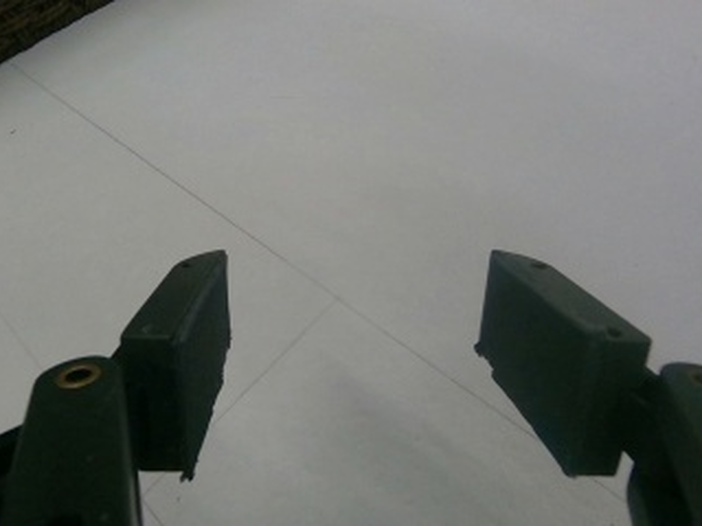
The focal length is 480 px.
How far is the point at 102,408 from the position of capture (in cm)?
5.8

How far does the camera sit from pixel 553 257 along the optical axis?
0.18 meters

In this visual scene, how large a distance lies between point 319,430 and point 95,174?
16.8 centimetres

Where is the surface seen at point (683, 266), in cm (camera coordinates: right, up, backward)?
(11.8, -0.1, -17.8)

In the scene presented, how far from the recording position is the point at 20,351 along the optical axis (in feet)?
0.56

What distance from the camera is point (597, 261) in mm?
181

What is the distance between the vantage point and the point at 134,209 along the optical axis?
8.28 inches

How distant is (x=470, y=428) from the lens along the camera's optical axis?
0.491 feet

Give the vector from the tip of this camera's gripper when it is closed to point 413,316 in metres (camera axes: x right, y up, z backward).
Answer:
(0.022, -0.013, -0.060)

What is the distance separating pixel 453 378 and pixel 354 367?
0.107ft

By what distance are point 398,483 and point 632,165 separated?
0.16 metres

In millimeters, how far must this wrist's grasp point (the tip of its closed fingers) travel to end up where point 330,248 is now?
80

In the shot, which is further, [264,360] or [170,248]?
[170,248]

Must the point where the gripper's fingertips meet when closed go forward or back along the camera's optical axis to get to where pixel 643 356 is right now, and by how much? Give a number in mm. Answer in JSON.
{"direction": "back", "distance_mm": 41}

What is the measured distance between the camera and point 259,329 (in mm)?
173

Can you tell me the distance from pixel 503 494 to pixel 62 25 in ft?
1.21

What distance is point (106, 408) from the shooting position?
0.190 ft

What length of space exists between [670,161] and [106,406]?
0.23m

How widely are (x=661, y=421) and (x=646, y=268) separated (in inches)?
5.19

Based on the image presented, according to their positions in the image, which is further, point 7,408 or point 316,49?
point 316,49

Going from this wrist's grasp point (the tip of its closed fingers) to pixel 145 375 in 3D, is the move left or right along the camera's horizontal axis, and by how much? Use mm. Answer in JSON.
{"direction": "left", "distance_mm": 30}

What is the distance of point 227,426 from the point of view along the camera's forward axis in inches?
6.03

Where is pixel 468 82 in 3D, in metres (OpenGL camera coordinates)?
(0.059, 0.091, -0.245)

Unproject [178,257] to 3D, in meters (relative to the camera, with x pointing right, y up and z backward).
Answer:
(-0.072, 0.002, -0.193)

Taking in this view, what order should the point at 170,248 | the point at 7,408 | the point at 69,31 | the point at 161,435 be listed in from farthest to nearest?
the point at 69,31 → the point at 170,248 → the point at 7,408 → the point at 161,435

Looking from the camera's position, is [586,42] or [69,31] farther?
[69,31]

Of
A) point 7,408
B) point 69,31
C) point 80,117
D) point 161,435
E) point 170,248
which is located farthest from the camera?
point 69,31
